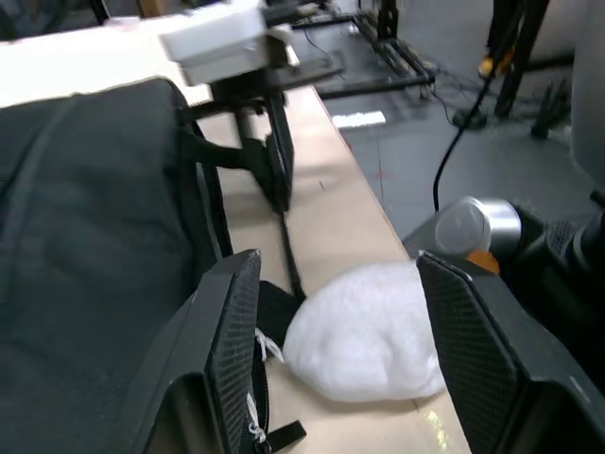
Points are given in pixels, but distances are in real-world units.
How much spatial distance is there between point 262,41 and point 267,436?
170 mm

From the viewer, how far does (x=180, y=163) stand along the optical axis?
0.723 ft

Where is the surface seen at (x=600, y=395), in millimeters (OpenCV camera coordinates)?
(43, 24, 52)

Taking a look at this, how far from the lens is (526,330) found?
62mm

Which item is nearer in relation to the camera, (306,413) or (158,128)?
(306,413)

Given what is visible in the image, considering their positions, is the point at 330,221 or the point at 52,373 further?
the point at 330,221

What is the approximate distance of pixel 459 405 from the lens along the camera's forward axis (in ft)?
0.250

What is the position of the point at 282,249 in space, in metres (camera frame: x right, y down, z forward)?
(-0.011, 0.014, 0.223)

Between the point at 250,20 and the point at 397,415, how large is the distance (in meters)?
0.177

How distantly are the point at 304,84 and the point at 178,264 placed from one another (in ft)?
0.402

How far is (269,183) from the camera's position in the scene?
0.236m

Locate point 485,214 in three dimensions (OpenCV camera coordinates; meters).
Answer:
(0.194, -0.011, 0.387)

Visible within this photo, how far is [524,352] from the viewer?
5.9 cm

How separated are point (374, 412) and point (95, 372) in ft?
0.356

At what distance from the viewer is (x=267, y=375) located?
167mm

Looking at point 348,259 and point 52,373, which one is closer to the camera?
point 52,373

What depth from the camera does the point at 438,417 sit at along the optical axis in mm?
147

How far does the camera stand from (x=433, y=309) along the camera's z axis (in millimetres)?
91

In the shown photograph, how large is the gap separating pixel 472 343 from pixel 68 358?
13.7 centimetres

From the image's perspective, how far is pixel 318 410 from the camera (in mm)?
155

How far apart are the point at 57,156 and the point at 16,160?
0.033 meters
